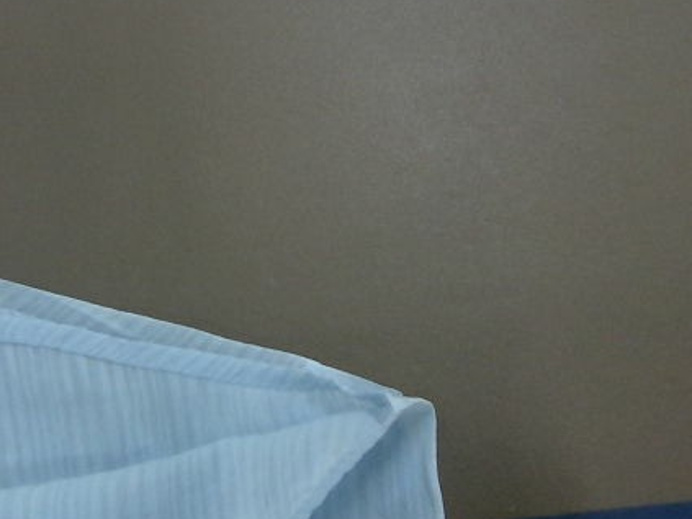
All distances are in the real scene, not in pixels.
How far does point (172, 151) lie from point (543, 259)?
0.14 metres

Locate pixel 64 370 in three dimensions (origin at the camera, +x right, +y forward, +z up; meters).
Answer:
(-0.096, 0.253, -0.038)

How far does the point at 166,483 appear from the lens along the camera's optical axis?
9.25 inches

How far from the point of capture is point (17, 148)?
0.28 m

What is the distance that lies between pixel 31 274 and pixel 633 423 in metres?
0.21

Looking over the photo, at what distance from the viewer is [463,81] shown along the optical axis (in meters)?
0.28

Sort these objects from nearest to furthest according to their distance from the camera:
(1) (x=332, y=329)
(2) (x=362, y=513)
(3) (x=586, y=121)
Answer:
(2) (x=362, y=513)
(1) (x=332, y=329)
(3) (x=586, y=121)

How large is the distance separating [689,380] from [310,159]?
0.482 ft

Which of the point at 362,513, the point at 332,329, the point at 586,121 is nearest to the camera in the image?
the point at 362,513

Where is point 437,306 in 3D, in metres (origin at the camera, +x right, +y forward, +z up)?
(0.031, 0.262, -0.016)

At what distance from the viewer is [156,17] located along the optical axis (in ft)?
0.95

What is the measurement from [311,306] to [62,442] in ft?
0.31

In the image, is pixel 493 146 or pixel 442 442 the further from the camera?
pixel 493 146

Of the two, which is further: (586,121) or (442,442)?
(586,121)

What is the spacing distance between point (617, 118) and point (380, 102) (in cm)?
8.6

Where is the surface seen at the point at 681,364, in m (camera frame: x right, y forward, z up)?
(0.109, 0.258, -0.034)

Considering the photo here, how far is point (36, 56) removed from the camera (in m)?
0.29

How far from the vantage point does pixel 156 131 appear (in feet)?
0.91

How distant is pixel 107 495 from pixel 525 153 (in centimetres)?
18.4

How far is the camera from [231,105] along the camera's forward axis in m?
0.28

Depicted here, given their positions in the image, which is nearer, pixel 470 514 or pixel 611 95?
pixel 470 514

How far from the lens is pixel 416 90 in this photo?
28.3 cm

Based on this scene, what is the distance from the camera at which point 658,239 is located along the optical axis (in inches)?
10.60
